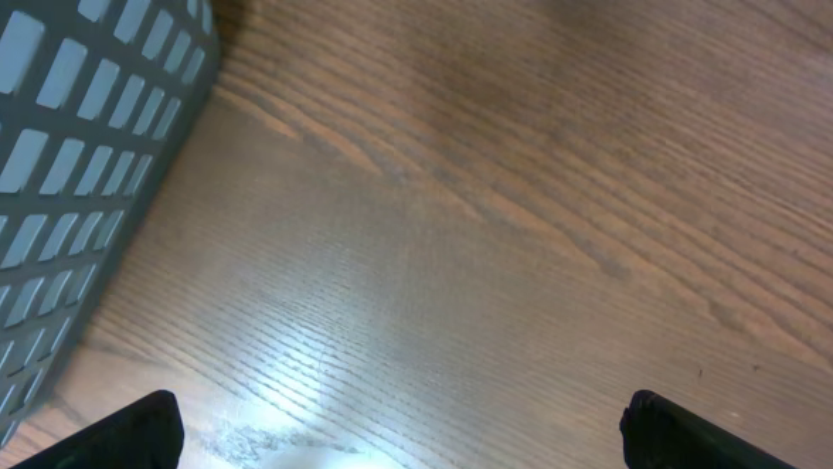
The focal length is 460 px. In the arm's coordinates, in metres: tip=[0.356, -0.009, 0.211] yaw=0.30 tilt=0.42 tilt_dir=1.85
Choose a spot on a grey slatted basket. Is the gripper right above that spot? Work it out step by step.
Grey slatted basket: pixel (77, 77)
Going straight down, the gripper lands at: (392, 294)
Gap right in the picture ≈ -0.123 m
Gap up in the picture ≈ 0.100 m
Picture right, in the arm's axes = (cos(yaw), sin(yaw)) = (cos(0.30), sin(0.30)) = (0.955, 0.296)
Picture up, in the arm's axes = (-sin(yaw), cos(yaw)) = (-0.296, 0.955)
Move = gap right * picture right + gap up * picture up = -0.123 * (0.955, 0.296) + 0.100 * (-0.296, 0.955) = (-0.147, 0.059) m
Target = tip + move = (0.356, -0.009) + (-0.147, 0.059) = (0.209, 0.050) m
Distance to move = sqrt((-0.147)^2 + 0.059^2) = 0.158 m
Lined up (within 0.02 m)? 0.158 >= 0.02, so no
